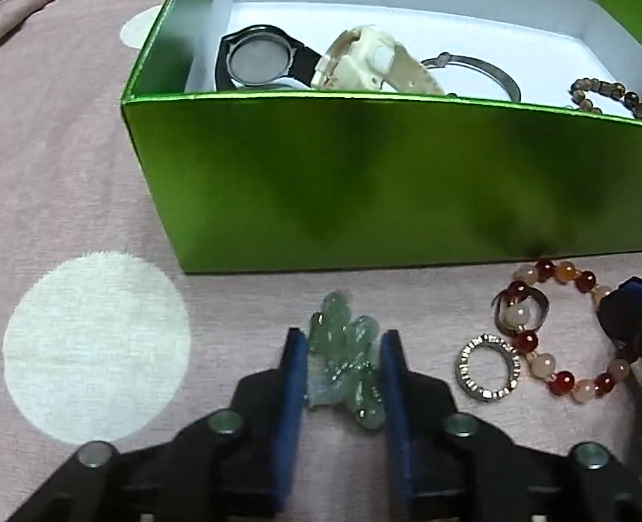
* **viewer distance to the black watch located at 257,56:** 17.5 cm
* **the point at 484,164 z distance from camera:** 10.4 cm
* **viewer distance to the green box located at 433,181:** 10.9 cm
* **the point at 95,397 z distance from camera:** 11.7 cm
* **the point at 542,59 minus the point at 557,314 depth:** 9.6 cm
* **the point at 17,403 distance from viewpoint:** 11.2 cm
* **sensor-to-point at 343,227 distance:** 12.4 cm
